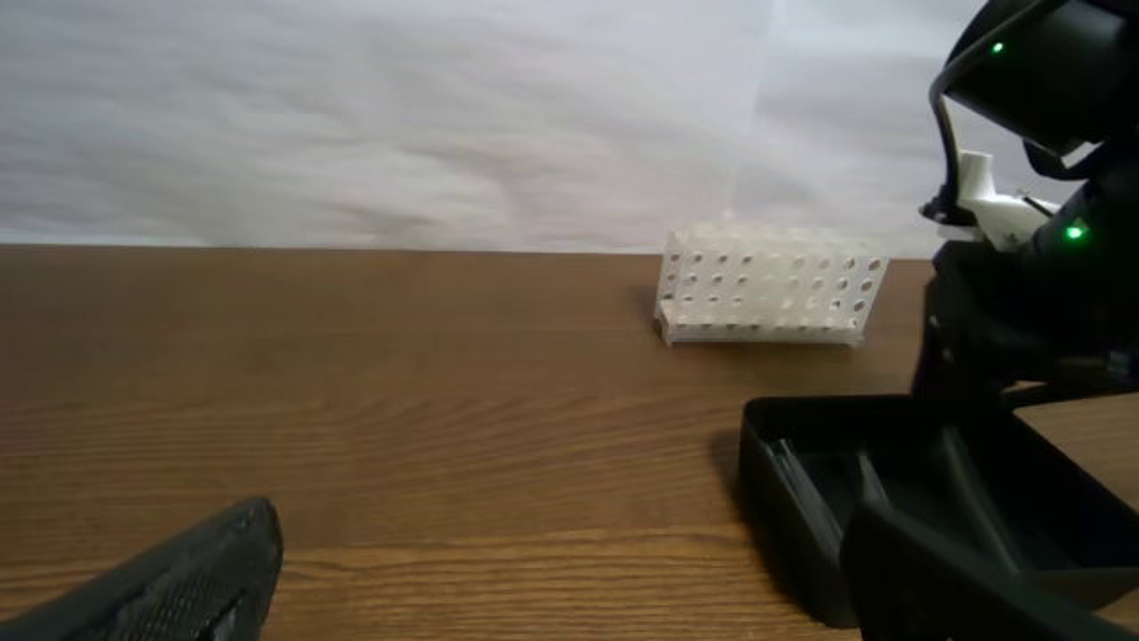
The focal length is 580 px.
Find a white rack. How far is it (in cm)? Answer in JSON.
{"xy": [760, 283], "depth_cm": 47.6}
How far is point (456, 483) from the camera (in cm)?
33.4
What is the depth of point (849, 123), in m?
0.610
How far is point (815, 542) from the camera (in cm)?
26.8
